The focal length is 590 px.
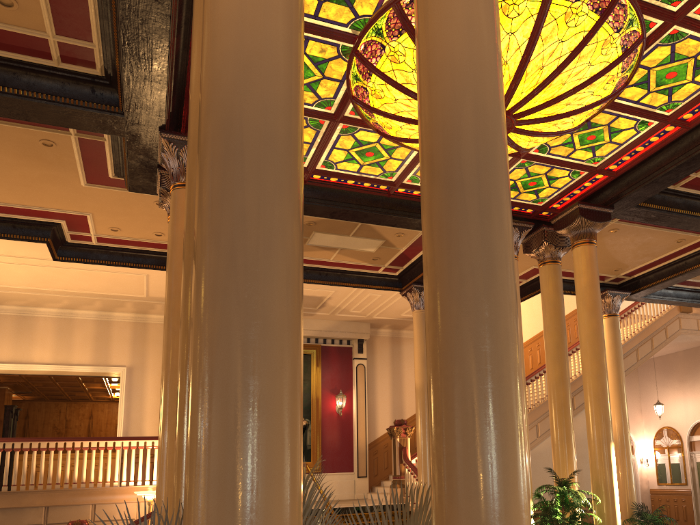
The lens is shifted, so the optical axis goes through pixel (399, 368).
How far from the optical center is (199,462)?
5.59 ft

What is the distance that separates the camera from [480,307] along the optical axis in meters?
2.08

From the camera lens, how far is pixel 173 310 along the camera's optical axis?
6.34m

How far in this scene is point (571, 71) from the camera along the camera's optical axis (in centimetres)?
555

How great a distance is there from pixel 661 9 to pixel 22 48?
19.5 feet

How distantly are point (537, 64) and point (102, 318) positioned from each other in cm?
1252

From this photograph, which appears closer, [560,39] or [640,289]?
[560,39]

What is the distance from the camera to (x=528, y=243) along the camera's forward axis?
31.9 feet

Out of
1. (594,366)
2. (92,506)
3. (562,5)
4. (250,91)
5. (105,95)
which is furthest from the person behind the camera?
(92,506)

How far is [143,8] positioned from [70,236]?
6.06 m

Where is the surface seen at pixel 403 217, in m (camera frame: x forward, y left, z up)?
(8.90, -0.07, 2.26)

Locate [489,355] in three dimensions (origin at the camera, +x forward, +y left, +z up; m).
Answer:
(2.06, -0.32, 0.04)

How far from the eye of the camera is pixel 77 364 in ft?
46.4

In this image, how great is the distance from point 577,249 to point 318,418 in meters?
9.04

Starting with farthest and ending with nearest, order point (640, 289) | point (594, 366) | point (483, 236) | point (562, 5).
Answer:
point (640, 289) → point (594, 366) → point (562, 5) → point (483, 236)

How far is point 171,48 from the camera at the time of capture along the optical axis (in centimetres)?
531

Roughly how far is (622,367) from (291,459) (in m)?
12.2

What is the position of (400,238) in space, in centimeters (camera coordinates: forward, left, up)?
(1047, -4, 228)

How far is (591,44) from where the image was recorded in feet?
17.5

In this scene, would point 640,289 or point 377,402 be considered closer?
point 640,289

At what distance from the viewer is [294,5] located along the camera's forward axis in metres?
2.05

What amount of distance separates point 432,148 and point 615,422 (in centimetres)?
1149

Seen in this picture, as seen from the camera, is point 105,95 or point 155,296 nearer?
point 105,95
